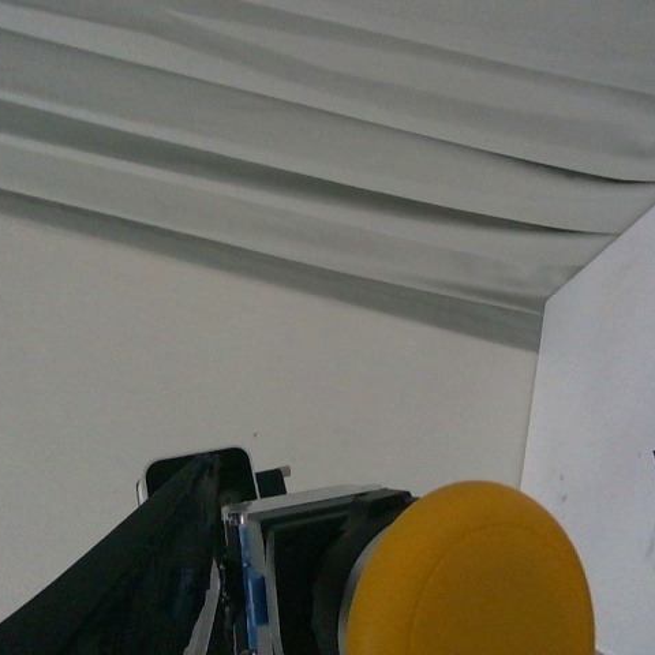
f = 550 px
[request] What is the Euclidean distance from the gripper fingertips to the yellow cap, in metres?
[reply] 0.029 m.
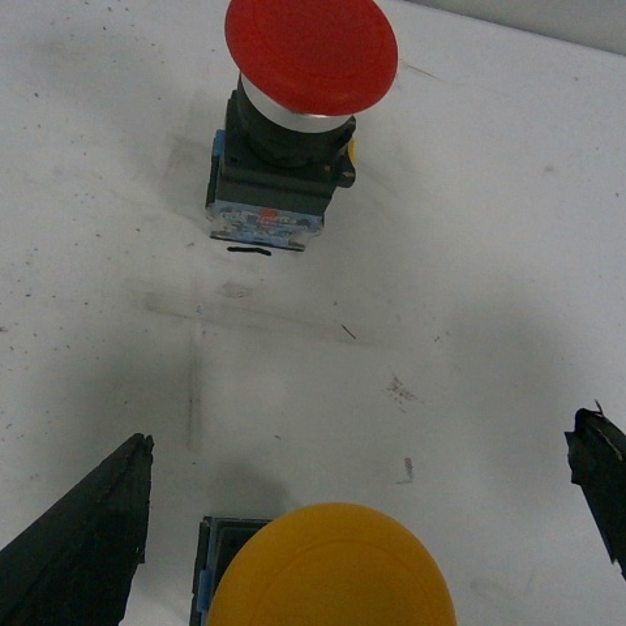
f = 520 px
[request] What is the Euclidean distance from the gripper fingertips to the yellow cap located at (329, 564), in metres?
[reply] 0.027 m.
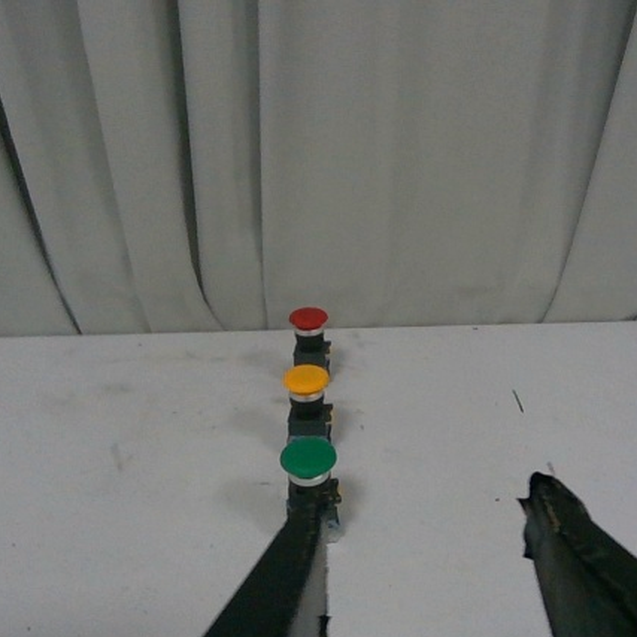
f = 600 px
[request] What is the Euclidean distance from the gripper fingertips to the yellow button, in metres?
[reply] 0.388 m.
